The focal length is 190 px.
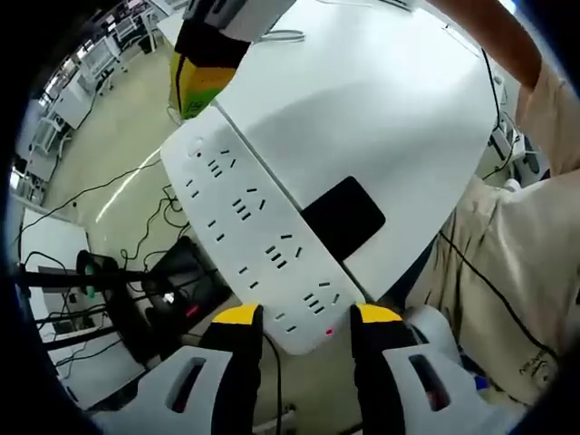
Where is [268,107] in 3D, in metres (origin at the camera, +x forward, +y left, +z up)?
(0.167, 0.034, 0.111)

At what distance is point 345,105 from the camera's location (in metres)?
0.17

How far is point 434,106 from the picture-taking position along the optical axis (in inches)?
7.66

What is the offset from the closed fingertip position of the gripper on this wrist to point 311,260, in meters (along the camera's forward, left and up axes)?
(0.003, -0.009, 0.021)

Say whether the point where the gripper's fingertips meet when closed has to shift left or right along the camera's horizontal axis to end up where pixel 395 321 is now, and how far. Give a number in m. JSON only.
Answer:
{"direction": "right", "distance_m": 0.049}

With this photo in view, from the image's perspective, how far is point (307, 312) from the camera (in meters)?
0.12

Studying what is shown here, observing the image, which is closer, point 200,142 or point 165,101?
point 200,142

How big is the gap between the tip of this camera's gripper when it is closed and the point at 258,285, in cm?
2.8

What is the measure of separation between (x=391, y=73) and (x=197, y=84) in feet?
0.89

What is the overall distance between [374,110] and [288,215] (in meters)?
0.15

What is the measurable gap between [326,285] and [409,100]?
24.7 cm

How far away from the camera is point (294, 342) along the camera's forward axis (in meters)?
0.12

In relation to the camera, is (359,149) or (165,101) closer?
(359,149)

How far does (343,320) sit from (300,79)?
0.801 feet

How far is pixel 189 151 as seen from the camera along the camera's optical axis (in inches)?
5.51

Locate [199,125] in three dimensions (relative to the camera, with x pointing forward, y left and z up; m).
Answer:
(0.144, 0.096, 0.086)

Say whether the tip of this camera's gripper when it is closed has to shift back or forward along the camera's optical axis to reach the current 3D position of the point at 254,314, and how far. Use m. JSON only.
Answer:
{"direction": "back", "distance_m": 0.033}

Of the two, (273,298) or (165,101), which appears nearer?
(273,298)

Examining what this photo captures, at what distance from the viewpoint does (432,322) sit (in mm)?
233

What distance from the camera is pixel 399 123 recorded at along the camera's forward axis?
6.94 inches

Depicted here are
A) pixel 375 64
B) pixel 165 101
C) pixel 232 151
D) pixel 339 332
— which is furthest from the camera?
pixel 165 101

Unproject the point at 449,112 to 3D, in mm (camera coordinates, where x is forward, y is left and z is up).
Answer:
(197, -233, 164)

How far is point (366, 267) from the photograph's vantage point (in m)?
0.14

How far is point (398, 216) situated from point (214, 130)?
0.18m

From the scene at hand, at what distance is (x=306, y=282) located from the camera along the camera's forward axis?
0.410 ft

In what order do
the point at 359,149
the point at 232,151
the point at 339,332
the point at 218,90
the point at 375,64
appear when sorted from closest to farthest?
the point at 218,90 → the point at 339,332 → the point at 232,151 → the point at 359,149 → the point at 375,64

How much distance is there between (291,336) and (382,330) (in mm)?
75
